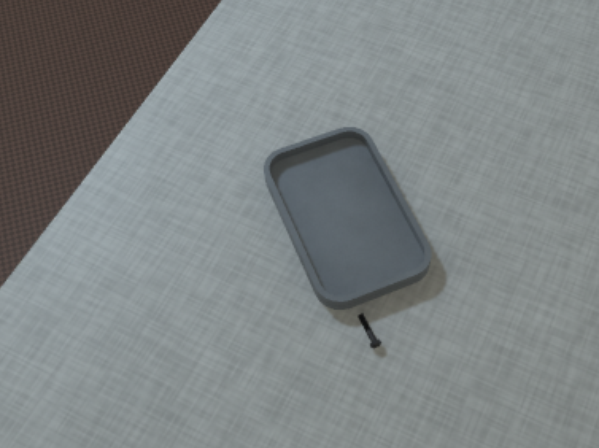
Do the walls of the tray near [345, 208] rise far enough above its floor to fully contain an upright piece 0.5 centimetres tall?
yes
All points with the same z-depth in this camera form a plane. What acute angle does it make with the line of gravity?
59 degrees
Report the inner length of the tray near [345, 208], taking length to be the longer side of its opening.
11.5 centimetres
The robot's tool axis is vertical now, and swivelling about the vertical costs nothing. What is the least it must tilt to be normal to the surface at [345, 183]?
0 degrees
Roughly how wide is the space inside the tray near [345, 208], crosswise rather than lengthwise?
7.0 centimetres
